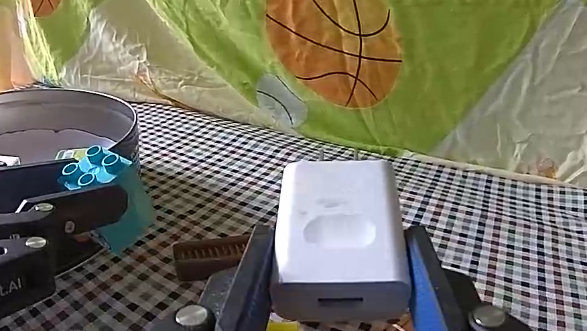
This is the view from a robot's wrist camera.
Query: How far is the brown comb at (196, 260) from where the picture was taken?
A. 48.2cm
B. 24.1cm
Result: B.
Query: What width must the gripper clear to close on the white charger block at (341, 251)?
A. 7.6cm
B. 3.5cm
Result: B.
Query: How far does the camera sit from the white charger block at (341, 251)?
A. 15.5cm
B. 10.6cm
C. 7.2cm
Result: B.
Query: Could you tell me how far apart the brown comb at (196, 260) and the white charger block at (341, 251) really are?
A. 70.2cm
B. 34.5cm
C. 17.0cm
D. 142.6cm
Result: C.
